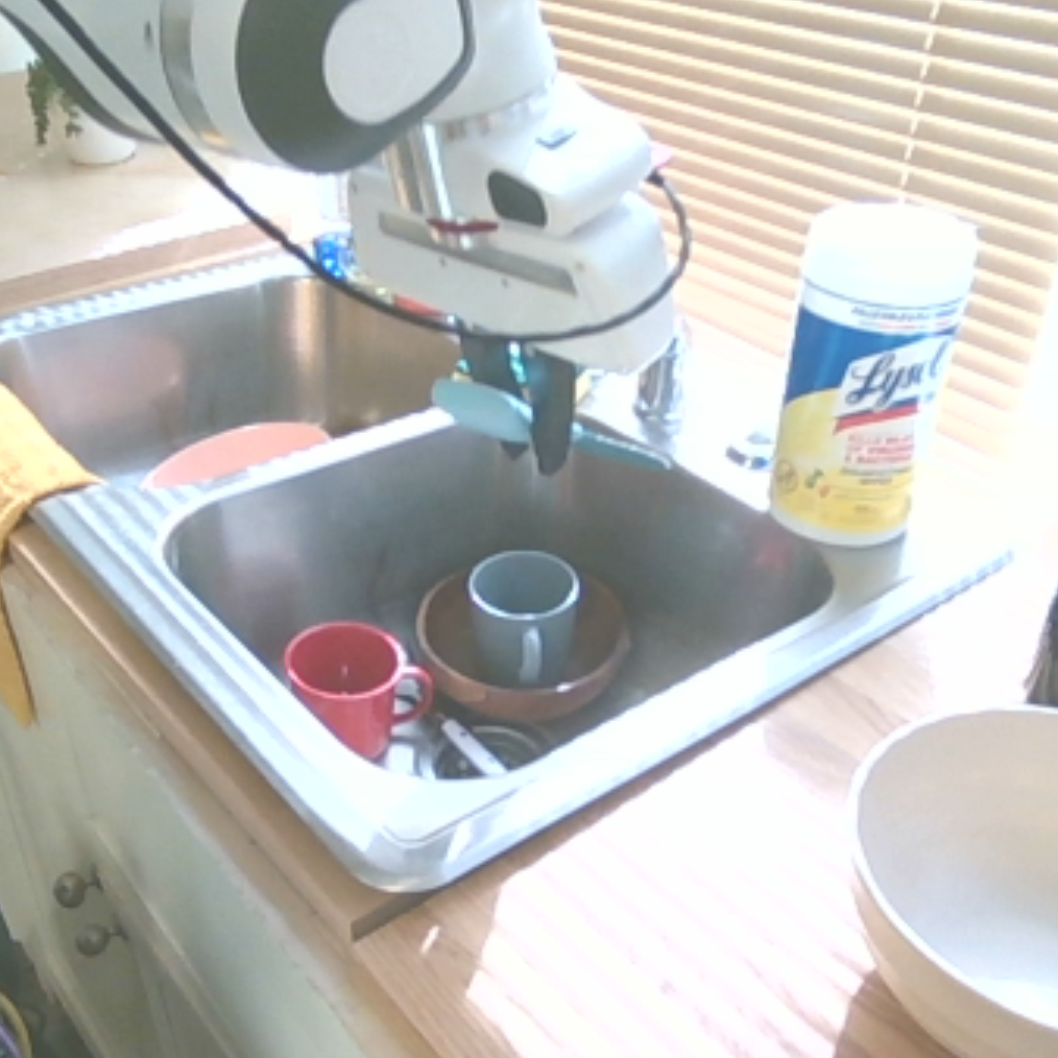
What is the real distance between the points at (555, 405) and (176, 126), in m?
0.25
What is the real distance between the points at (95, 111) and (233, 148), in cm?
8.1
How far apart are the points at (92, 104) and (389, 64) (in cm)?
14.7
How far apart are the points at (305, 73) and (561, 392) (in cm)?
25.7
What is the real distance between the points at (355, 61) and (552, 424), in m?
0.26
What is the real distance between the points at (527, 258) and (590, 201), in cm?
6.4
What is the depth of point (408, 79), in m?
0.46
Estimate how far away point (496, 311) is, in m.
0.62
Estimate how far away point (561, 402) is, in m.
0.67
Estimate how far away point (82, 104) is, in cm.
52.4
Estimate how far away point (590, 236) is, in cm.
53.5
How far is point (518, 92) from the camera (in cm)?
53.3
